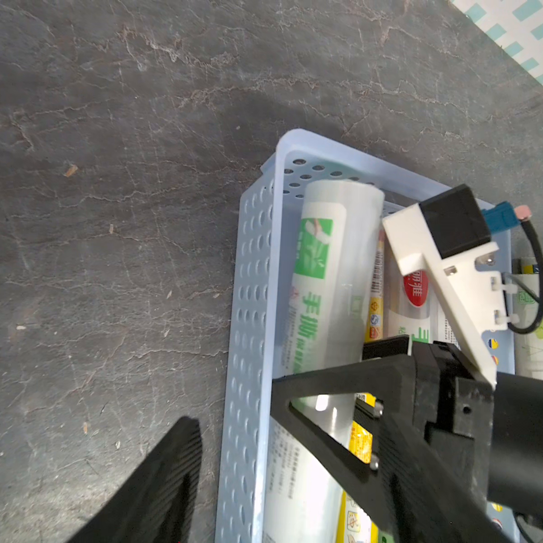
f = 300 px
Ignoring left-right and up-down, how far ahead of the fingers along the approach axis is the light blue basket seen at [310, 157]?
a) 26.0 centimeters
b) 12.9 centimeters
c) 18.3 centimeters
b
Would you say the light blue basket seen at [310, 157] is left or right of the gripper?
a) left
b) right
b
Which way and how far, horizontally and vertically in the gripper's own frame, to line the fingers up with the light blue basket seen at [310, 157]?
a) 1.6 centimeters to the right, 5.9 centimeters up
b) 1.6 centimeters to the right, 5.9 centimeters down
a
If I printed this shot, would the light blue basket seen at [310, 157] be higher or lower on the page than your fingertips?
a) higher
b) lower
a
